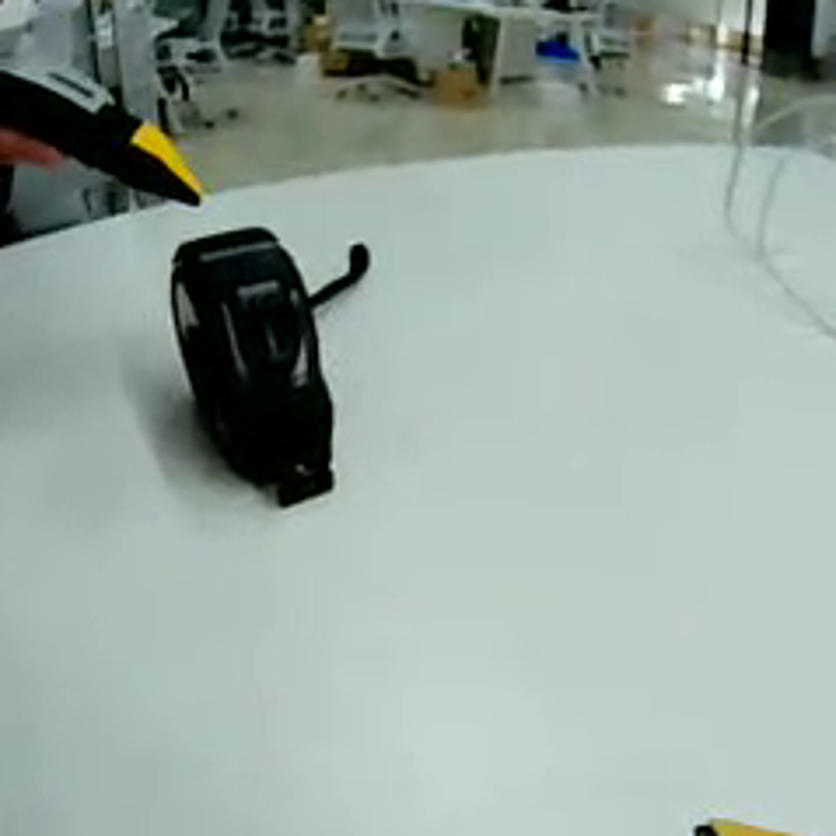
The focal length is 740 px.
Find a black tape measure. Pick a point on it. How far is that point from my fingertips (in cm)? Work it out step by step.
Where the fingertips would meet: pixel (369, 801), depth ≈ 12.5 cm
Black tape measure: pixel (246, 327), depth ≈ 26.6 cm
Ahead = object depth - fingertip depth = 26.6 - 12.5 = 14.1 cm
Right of the fingertips ≈ -4.1 cm
Down from the fingertips ≈ -11.2 cm
Distance = sqrt(ahead^2 + right^2 + down^2) = sqrt(14.1^2 + (-4.1)^2 + (-11.2)^2) = 18.5 cm
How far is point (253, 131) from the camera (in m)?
3.628
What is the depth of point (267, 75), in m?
4.625
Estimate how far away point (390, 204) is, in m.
0.543
